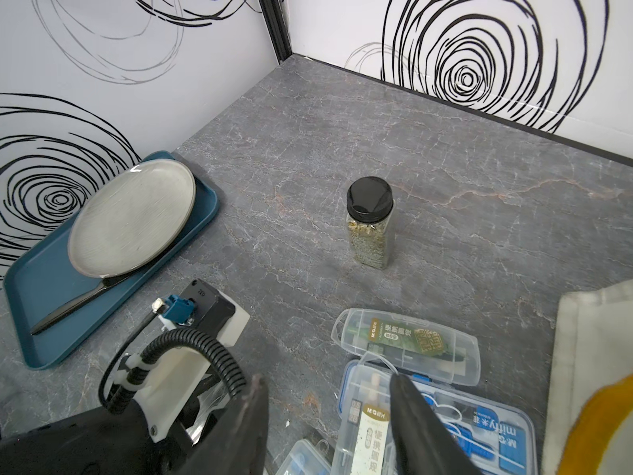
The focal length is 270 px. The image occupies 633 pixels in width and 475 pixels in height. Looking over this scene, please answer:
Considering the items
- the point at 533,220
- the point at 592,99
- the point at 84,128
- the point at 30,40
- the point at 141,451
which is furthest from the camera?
the point at 84,128

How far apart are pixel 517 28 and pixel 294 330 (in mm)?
457

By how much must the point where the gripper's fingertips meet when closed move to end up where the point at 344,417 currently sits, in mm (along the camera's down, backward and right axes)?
(97, -137, 20)

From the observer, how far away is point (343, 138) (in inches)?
17.11

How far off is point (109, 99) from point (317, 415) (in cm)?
57.1

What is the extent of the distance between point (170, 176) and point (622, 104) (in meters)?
0.630

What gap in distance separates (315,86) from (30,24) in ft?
1.371

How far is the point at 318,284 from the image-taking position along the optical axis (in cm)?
32.3

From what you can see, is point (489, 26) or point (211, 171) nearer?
point (489, 26)

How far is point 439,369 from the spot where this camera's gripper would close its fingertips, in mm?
193

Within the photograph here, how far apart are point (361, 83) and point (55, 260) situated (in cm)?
58.4

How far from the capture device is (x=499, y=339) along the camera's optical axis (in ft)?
0.826

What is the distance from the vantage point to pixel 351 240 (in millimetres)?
281

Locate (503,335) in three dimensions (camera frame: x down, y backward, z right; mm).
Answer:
(90, -253, 184)

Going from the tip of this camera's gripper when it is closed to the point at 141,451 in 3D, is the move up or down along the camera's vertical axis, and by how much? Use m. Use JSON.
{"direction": "down", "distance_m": 0.074}

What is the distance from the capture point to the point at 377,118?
0.439 meters

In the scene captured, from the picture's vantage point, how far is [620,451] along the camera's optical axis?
0.156m

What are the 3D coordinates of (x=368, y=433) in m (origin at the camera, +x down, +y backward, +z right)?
(0.147, -0.213, 0.043)

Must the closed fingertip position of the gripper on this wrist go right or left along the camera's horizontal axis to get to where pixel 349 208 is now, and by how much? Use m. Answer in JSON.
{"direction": "right", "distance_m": 0.025}

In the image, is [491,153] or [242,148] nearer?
[491,153]

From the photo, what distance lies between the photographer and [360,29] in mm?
492

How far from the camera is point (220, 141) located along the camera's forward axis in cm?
50.2

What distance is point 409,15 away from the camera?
1.372ft

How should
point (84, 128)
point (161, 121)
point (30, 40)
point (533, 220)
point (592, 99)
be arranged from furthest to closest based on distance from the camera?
point (161, 121)
point (84, 128)
point (30, 40)
point (592, 99)
point (533, 220)

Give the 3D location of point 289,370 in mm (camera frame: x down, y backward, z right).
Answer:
(132, -285, -29)

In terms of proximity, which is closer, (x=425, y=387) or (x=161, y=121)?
(x=425, y=387)

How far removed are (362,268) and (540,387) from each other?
0.632 ft
